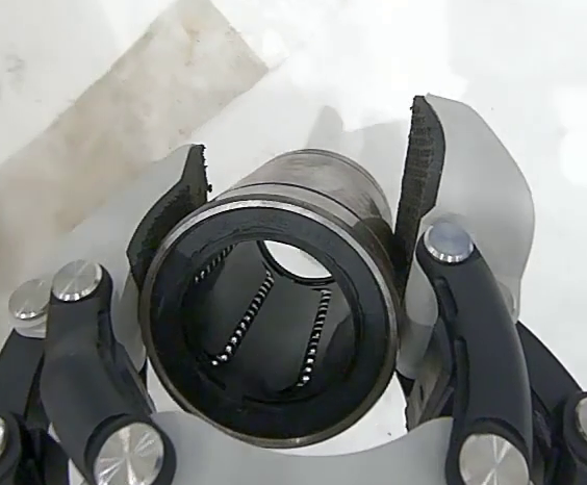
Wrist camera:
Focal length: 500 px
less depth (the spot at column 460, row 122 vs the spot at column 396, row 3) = the spot at column 460, row 122
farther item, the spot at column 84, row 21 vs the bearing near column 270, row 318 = the spot at column 84, row 21
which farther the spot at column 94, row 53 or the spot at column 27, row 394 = the spot at column 94, row 53
